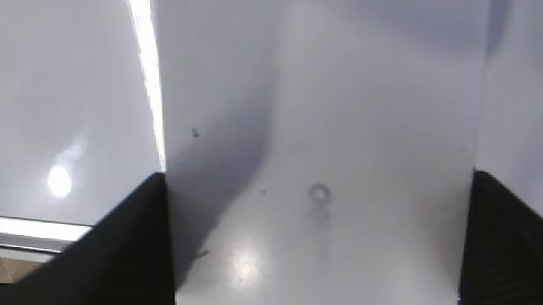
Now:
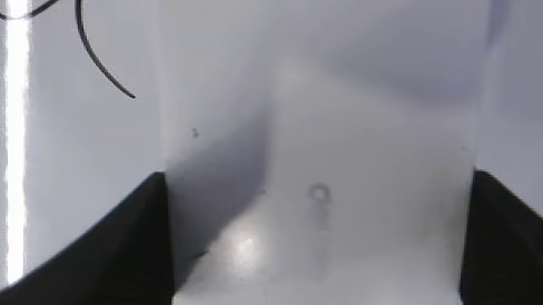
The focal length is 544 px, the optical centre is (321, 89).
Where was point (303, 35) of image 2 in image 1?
out of view
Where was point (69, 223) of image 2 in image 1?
[27, 85]
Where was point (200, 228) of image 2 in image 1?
moved
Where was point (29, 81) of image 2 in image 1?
out of view
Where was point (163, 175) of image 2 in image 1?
on the gripper
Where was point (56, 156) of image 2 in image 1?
out of view
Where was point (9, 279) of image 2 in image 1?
[4, 160]
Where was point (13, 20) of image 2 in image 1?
out of view
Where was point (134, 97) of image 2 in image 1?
out of view
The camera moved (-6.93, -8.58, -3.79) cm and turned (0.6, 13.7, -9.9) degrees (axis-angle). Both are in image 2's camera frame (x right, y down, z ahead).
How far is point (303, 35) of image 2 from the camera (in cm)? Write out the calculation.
Same point in image 1: out of view, so can't triangulate
Depth ≈ 10.7 cm
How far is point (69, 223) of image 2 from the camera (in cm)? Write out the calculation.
Same point in image 1: (27, 85)
Lens distortion: small
Corrected for the turn = (27, 85) rotated by (-0.6, -13.7, 9.9) degrees = (-163, 18)
Shift in x = -163 - 69 = -232 px
Pixels from centre = -163 - 321 = -484 px
Depth = (focal length · move right - pixels from centre · move ahead) / shift = (544 · (-6.93) - (-484) · (-3.79)) / (-232) = (-3769.92 - 1834.36) / (-232) = -5604.28 / (-232) = 24.2 cm
